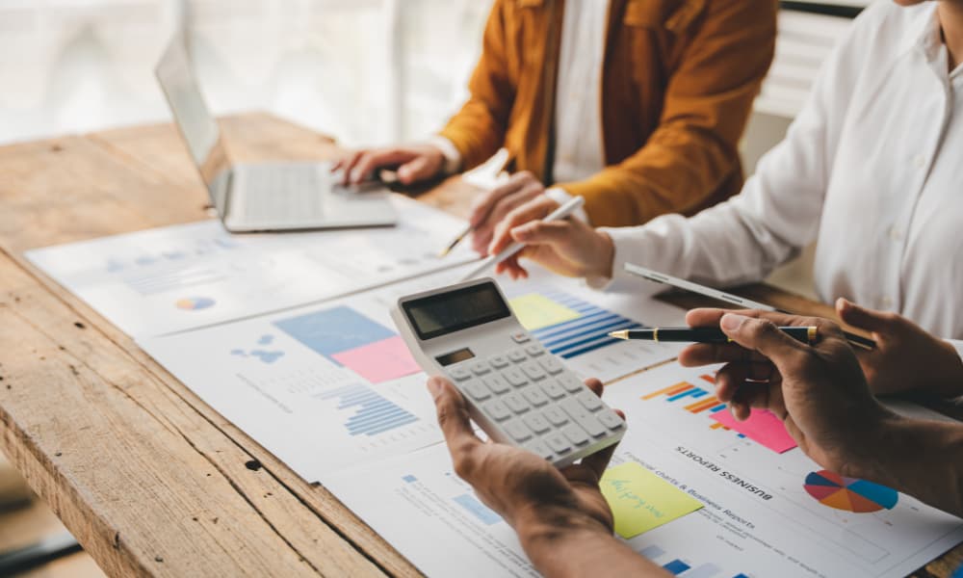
**Question:** The white calculator @ x=505, y=373 and the laptop @ x=262, y=180: how much farther off is the second one in m?
**Answer:** 0.496

**Question:** what depth is the white pen @ x=521, y=246 at
(in m)
**Answer:** 1.149

**Question:** Measured from the camera, is the sticky note @ x=642, y=499 farther than the printed chart document @ x=369, y=368? Write 1 for yes and 0 for no.
**Answer:** 0

**Question:** Quick one: depth of the spot at x=899, y=75 in m?
**Answer:** 1.164

**Question:** Say how far the laptop @ x=262, y=180 is from the white calculator @ x=505, y=373. (in m)
**Answer:** 0.570

**Question:** Is the spot at x=880, y=162 further back in the scene than the spot at x=745, y=88? Write 1 for yes and 0 for no.
**Answer:** 0

**Question:** Give me the depth of the spot at x=165, y=254. (in m)
**Answer:** 1.231

